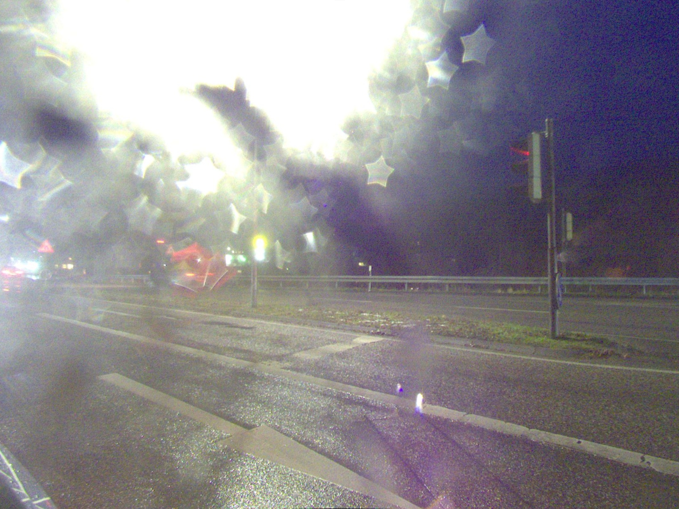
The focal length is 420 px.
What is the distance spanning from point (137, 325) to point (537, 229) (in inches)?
2517

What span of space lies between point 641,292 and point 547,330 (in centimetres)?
1334

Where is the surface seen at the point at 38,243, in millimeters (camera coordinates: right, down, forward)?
(-18087, -651, 25597)

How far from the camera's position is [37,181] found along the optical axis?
2546 centimetres

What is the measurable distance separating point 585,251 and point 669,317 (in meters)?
15.4

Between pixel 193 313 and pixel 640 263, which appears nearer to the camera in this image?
pixel 193 313

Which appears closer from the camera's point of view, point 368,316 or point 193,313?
point 368,316

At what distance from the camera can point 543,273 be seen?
2086cm

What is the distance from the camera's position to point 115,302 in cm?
1627

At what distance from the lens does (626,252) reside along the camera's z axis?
22789 mm

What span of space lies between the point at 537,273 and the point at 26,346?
20.7 m

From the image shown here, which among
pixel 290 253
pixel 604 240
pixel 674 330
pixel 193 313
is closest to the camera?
pixel 674 330

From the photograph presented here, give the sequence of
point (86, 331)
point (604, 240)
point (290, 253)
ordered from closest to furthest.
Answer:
point (86, 331), point (604, 240), point (290, 253)

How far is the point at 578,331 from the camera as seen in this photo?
812cm

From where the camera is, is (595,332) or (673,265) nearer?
(595,332)

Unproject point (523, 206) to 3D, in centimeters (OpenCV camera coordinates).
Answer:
(324, -82, 742)

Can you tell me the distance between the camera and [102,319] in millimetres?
11267

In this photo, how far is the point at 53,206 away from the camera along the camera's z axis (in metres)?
25.9

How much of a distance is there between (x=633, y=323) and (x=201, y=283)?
769 inches

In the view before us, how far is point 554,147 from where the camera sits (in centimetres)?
710

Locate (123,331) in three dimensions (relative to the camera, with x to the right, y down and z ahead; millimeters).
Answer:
(-4662, 1615, 9192)

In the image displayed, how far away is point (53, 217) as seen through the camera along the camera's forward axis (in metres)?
26.1

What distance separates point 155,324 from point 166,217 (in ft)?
79.0
